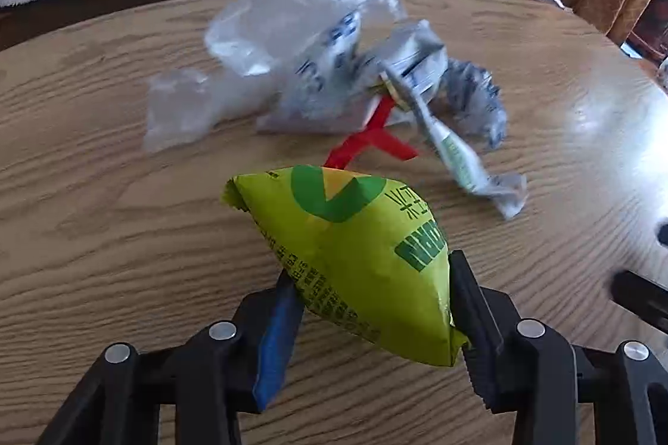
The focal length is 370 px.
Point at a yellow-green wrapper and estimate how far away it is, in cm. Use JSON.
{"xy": [363, 249], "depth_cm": 9.6}
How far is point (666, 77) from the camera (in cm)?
165.7
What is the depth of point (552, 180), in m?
0.23
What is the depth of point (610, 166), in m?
0.26
